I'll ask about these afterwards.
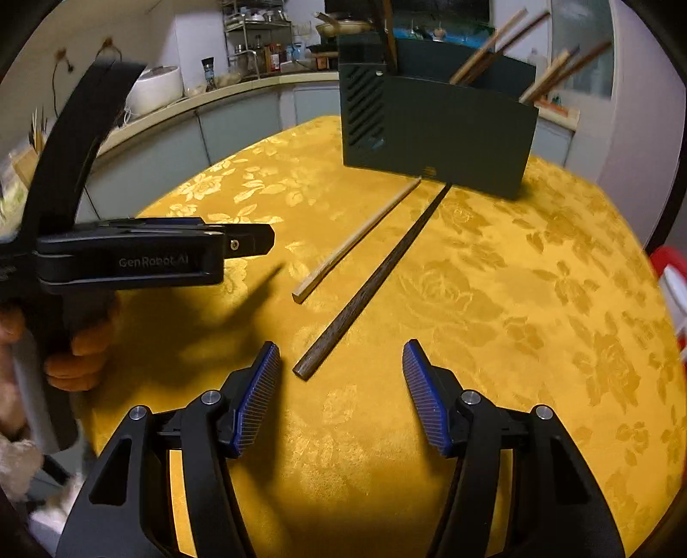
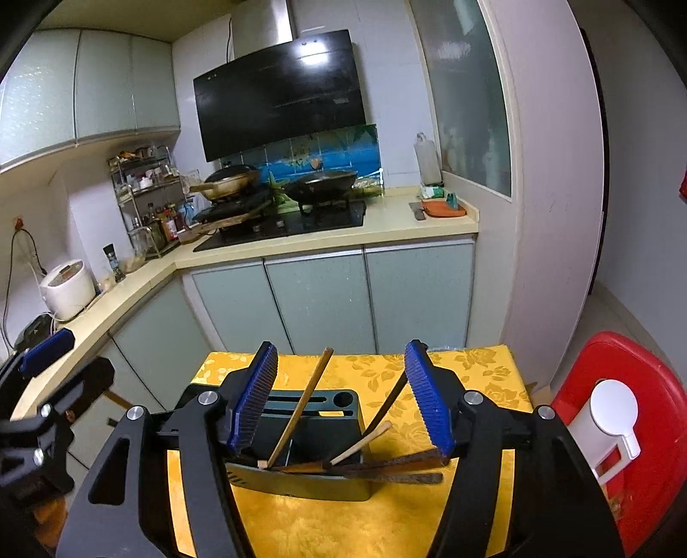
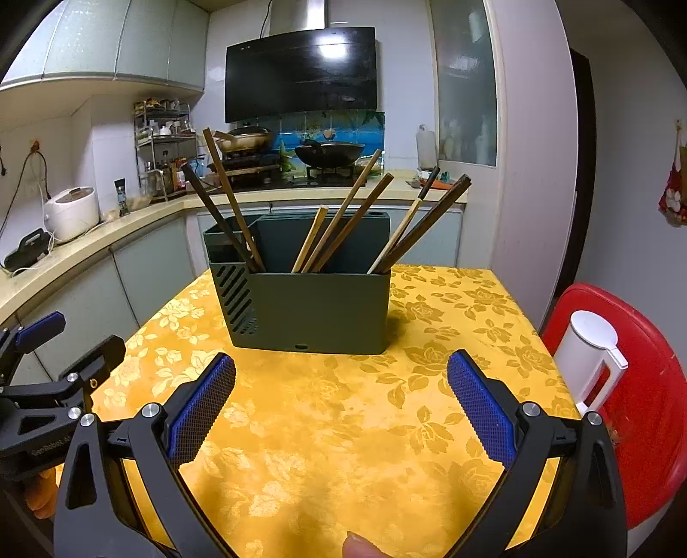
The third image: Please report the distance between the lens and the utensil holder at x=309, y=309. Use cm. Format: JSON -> {"value_cm": 29.8}
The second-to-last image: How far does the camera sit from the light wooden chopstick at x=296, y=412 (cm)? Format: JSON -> {"value_cm": 20.6}
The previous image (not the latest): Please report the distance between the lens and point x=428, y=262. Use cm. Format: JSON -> {"value_cm": 85.6}
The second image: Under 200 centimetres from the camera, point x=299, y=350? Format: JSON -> {"value": true}
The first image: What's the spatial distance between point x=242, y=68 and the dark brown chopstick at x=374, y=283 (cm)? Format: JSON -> {"value_cm": 143.6}
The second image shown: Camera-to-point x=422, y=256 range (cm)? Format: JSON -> {"value_cm": 84.7}
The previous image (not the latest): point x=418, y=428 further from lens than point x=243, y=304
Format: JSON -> {"value": false}
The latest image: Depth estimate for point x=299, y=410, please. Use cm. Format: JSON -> {"value_cm": 24.8}
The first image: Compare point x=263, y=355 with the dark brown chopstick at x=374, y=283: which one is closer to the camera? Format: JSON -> {"value": "point x=263, y=355"}
